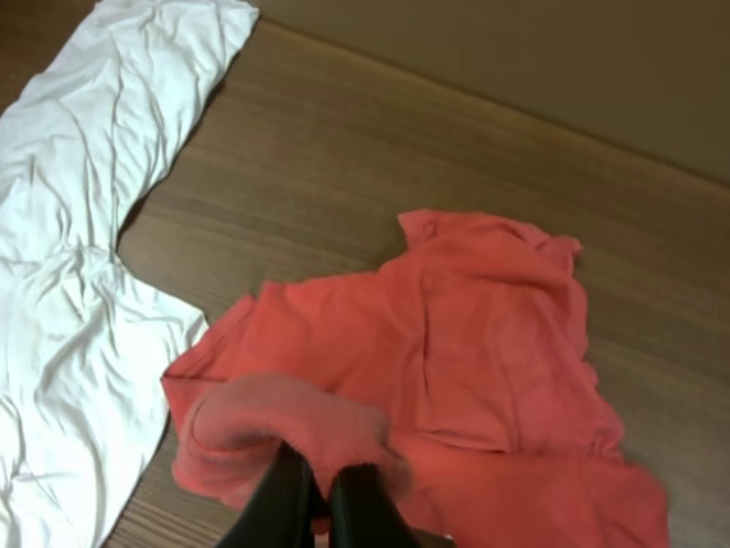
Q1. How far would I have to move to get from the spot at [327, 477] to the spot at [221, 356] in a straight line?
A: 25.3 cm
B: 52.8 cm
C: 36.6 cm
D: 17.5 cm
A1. C

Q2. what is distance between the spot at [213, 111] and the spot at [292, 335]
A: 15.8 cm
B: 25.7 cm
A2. B

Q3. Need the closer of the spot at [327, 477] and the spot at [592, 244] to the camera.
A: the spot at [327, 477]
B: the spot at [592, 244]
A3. A

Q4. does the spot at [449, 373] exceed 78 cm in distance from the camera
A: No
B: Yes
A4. A

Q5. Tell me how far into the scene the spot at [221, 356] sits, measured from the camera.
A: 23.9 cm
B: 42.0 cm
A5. B

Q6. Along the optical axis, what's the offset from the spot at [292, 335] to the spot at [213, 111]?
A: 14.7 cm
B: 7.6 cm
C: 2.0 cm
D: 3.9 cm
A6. B

